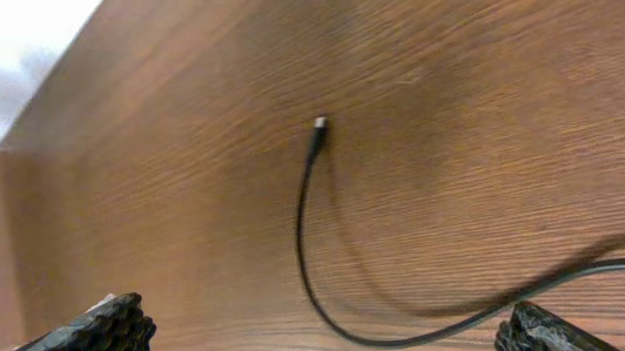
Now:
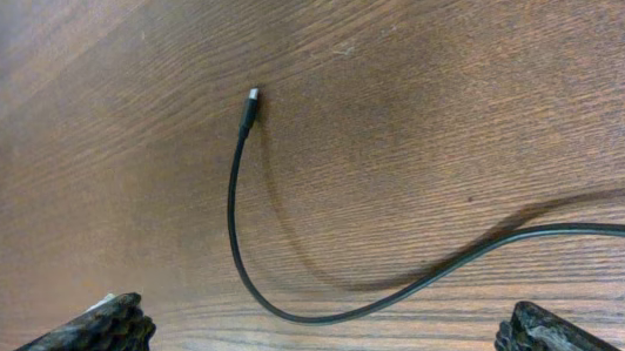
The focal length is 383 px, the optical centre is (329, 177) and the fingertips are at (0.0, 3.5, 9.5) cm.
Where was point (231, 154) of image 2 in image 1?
[298, 178]
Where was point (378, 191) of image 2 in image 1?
[445, 218]
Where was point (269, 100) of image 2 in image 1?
[335, 128]
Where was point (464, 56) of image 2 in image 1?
[535, 84]
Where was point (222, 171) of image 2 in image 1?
[289, 195]
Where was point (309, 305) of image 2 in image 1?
[374, 328]
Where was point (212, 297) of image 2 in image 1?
[279, 315]
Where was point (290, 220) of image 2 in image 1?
[356, 243]
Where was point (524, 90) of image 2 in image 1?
[602, 118]
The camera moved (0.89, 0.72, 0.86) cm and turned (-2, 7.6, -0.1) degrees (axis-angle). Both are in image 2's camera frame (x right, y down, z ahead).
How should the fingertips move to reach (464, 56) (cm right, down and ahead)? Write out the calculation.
Same point in image 1: (535, 84)
Lens distortion: small
Corrected for the turn = (535, 84) rotated by (2, -7.6, 0.1) degrees = (475, 76)
Parallax in y = 76 - 56 = 20 px
Pixels from centre = 76 - 177 = -101 px
Depth = (focal length * move down - pixels from centre * move ahead) / parallax = (383 * 0.72 - (-101) * 0.86) / 20 = (275.76 - (-86.86)) / 20 = 362.62 / 20 = 18.1 cm
Right of the camera = (x - centre x) * depth / focal length = (464 - 329) * 18.1 / 383 = 6.4 cm
Down from the camera = (y - centre y) * depth / focal length = (56 - 177) * 18.1 / 383 = -5.7 cm
Offset = (right, down, depth) - fingertips = (6.4, -5.7, 18.1) - (0.0, 3.5, 9.5) = (6.4, -9.2, 8.6) cm
Is that point where the fingertips would close? no
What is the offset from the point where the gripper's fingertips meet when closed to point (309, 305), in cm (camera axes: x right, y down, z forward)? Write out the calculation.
Same point in image 1: (374, 328)
Lens distortion: small, but the shift is too small to rely on once the turn is undone
Depth: about 23.8 cm
Right of the camera = (x - centre x) * depth / focal length = (309 - 329) * 23.8 / 383 = -1.2 cm
Down from the camera = (y - centre y) * depth / focal length = (305 - 177) * 23.8 / 383 = 8.0 cm
Offset = (right, down, depth) - fingertips = (-1.2, 8.0, 23.8) - (0.0, 3.5, 9.5) = (-1.2, 4.5, 14.3) cm
Is that point where the fingertips would close? no
